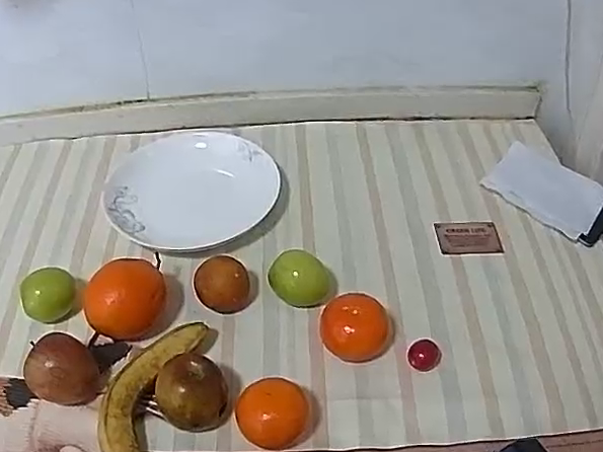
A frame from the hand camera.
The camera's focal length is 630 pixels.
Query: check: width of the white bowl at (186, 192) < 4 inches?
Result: no
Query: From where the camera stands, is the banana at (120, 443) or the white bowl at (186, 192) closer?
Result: the banana
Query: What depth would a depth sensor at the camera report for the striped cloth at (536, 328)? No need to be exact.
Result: 23 inches
